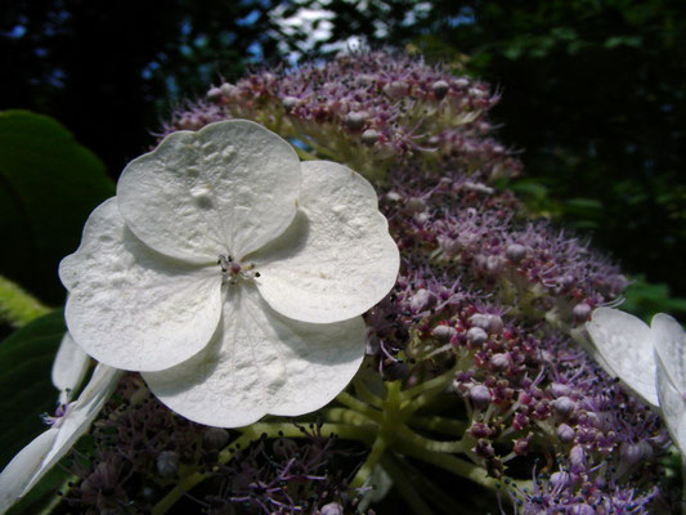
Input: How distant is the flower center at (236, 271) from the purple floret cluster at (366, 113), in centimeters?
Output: 3.2 cm
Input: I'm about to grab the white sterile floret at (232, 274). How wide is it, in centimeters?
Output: 3.8 cm
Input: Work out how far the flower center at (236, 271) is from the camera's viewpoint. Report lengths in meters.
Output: 0.110 m
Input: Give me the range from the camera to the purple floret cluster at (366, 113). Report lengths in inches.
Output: 5.1 in
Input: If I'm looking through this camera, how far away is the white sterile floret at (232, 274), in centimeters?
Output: 11.0 cm
